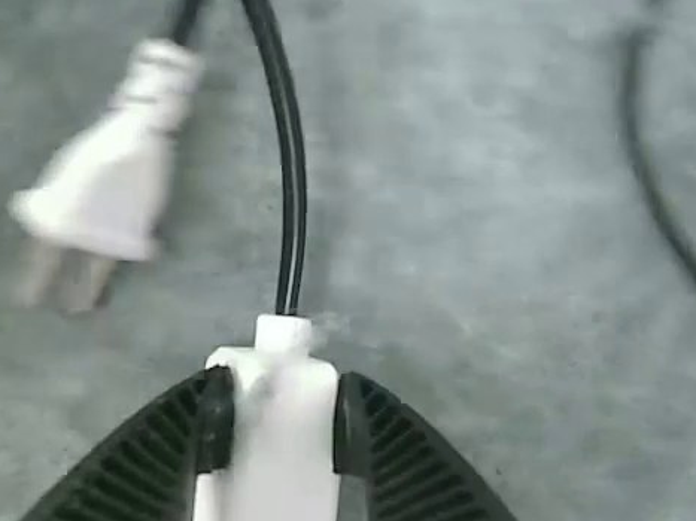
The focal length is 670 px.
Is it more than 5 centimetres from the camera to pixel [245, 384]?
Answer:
yes
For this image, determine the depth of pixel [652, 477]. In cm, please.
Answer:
about 14.6 centimetres
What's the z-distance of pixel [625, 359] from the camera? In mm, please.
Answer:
about 143 millimetres
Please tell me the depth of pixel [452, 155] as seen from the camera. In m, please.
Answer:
about 0.138 metres
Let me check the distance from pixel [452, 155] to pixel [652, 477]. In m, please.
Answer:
about 0.081 metres
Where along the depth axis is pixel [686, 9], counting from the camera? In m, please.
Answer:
about 0.138 metres
